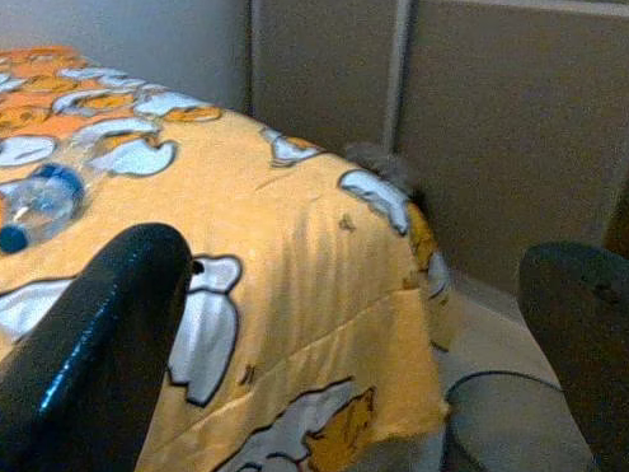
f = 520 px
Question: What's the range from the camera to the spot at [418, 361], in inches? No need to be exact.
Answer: 29 in

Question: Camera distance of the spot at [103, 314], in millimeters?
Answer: 70 mm

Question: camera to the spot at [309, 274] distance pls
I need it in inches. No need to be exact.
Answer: 23 in

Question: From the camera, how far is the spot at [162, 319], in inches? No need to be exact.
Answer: 3 in

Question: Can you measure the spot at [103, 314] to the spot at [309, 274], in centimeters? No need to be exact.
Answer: 53 cm

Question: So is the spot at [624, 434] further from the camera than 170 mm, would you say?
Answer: No

